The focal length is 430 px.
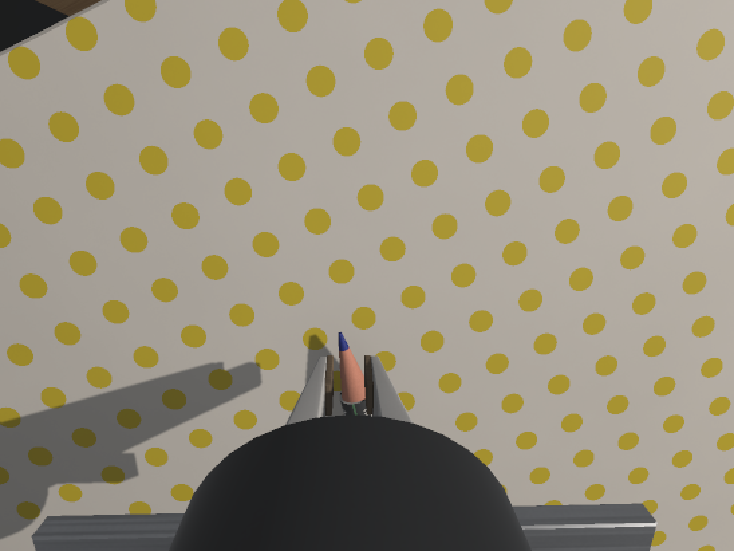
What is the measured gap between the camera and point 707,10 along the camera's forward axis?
6.59 inches

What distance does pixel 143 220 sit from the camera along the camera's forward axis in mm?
176

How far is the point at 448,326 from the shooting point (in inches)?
7.89

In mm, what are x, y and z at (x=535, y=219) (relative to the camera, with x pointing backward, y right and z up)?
(-188, 73, 25)

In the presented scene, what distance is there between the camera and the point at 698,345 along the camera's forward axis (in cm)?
21.3

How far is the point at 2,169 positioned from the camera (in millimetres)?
166

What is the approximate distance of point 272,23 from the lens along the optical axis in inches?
6.21

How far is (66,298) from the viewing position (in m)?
0.183

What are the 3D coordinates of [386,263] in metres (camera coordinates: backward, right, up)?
(-0.189, 0.009, 0.005)

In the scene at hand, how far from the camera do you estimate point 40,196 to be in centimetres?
17.0

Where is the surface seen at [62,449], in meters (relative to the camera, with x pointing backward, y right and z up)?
(-0.206, -0.148, -0.085)

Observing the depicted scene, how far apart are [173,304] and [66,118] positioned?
0.084m

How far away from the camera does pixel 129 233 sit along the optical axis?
17.7 cm

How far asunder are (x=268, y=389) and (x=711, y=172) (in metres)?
0.221

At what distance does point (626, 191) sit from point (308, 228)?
0.454 feet

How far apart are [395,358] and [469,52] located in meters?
0.134
